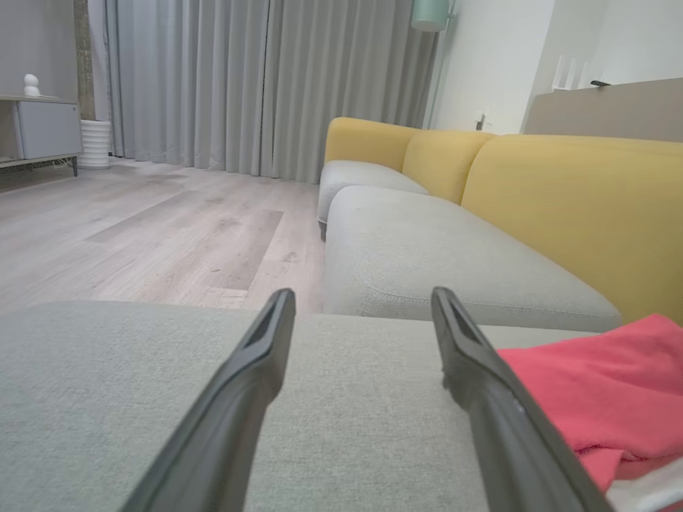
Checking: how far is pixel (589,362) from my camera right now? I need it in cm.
Pixel (589,362) sits about 23.5 centimetres away.
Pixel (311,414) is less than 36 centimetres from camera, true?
Yes
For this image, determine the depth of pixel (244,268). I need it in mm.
Estimated at 1396 millimetres.
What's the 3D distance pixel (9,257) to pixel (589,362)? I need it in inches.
Just about 65.1 inches.
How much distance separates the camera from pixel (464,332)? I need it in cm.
Looks like 8.6 centimetres.
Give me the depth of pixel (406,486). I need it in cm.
Its depth is about 20.0 centimetres.
